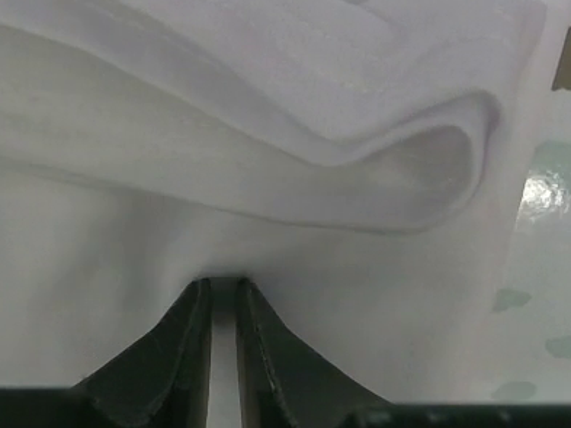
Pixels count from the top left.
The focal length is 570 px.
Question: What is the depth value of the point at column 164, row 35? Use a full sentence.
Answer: From the viewpoint of this photo, the point at column 164, row 35 is 0.099 m away.

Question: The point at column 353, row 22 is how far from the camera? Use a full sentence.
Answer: From where the picture was taken, the point at column 353, row 22 is about 0.118 m away.

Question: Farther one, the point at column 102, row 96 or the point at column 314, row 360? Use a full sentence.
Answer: Comparing the point at column 314, row 360 and the point at column 102, row 96, the more distant object is the point at column 102, row 96.

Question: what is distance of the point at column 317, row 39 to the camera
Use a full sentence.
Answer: In this image, the depth of the point at column 317, row 39 is roughly 0.113 m.

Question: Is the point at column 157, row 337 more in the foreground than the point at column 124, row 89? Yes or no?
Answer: yes

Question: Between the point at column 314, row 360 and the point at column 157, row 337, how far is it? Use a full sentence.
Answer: The real-world distance between the point at column 157, row 337 and the point at column 314, row 360 is approximately 0.029 m.

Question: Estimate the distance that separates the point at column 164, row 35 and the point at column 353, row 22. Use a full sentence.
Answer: A string stretched from the point at column 164, row 35 to the point at column 353, row 22 would measure 0.040 m.

